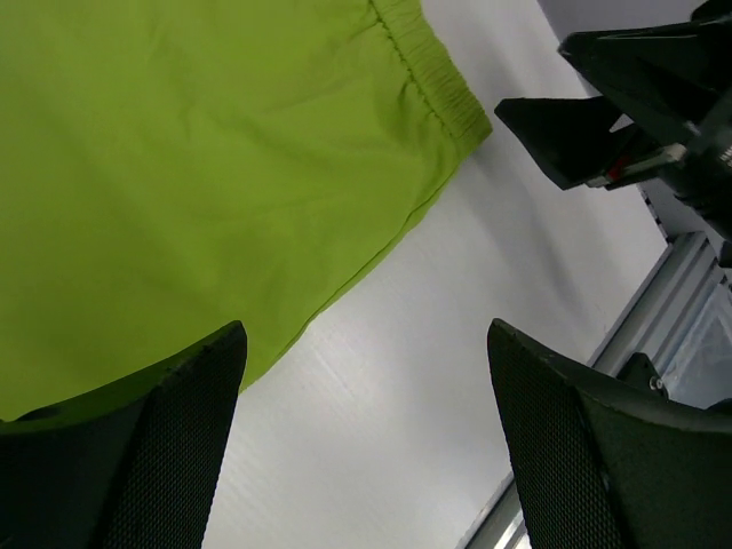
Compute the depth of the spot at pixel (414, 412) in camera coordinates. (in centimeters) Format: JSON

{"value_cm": 34.9}

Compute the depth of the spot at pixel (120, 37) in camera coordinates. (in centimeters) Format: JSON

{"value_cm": 24.7}

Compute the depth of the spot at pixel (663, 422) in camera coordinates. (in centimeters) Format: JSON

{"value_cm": 6.6}

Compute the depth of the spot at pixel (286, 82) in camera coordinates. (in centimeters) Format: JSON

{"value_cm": 30.3}

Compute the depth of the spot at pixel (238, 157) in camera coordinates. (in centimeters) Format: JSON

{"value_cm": 28.1}

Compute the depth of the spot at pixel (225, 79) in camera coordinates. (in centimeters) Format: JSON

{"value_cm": 27.8}

